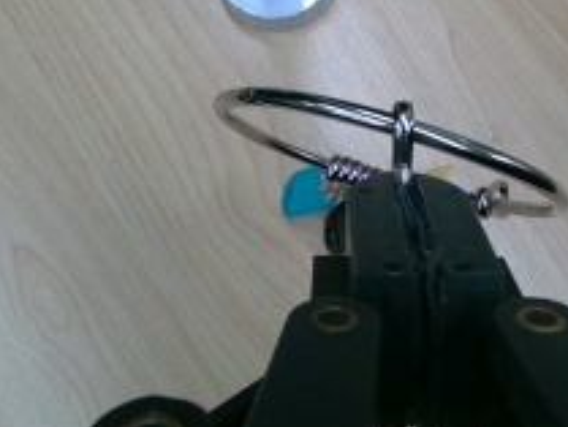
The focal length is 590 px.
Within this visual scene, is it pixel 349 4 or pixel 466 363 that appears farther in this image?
pixel 349 4

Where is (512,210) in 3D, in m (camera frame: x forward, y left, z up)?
(0.257, -0.103, 0.001)

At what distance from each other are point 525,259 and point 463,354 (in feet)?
0.67

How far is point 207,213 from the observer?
0.28 m

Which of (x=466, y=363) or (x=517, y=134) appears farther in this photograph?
(x=517, y=134)

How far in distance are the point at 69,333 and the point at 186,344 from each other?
0.05m

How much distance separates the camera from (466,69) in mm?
273

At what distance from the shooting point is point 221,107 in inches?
10.94

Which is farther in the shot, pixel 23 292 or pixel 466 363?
pixel 23 292

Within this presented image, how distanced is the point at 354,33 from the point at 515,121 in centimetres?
8.7

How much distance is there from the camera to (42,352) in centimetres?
28.1

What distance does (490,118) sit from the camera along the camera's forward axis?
0.887ft

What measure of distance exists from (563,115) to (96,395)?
0.25 meters

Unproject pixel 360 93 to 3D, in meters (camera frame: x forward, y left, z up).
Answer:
(0.277, -0.037, 0.057)

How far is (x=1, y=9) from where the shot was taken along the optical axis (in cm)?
29.7

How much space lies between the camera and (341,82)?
0.28m

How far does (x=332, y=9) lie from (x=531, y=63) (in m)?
0.10

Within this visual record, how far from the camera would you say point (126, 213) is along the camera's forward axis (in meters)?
0.28

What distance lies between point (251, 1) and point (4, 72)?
0.12 metres

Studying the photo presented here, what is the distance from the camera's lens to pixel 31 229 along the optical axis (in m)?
0.29

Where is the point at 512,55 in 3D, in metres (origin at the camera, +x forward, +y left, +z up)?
(0.272, -0.110, 0.076)
